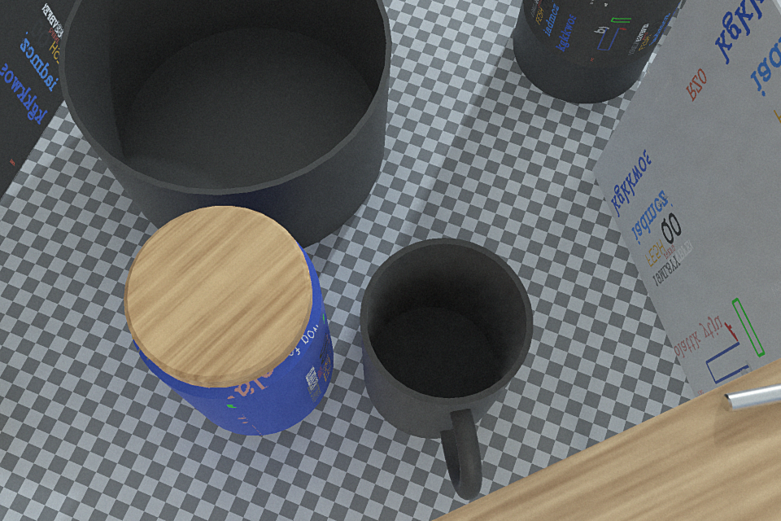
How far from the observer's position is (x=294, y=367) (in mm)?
332

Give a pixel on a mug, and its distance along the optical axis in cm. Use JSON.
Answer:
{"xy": [443, 344], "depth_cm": 44.5}

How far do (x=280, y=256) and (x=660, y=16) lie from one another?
25.8 centimetres

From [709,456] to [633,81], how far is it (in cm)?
36.4

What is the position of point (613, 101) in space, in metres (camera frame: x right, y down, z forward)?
(0.144, -0.102, 0.508)

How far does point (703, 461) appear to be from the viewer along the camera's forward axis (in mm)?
187

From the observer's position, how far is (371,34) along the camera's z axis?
0.450 meters

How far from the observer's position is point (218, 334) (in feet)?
1.032

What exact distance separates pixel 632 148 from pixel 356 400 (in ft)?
0.669

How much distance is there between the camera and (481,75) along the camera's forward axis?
1.683 feet

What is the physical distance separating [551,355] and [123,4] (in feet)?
1.027

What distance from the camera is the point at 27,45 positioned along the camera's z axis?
0.855 meters

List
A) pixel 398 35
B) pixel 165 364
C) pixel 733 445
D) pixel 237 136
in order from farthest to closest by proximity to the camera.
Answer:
1. pixel 398 35
2. pixel 237 136
3. pixel 165 364
4. pixel 733 445

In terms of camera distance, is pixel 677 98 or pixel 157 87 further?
pixel 157 87

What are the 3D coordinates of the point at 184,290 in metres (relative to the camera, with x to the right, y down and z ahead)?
(-0.084, 0.012, 0.321)

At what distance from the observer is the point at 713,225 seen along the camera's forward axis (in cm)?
37.0

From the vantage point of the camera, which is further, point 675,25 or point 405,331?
point 405,331

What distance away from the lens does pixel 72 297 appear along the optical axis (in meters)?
0.456
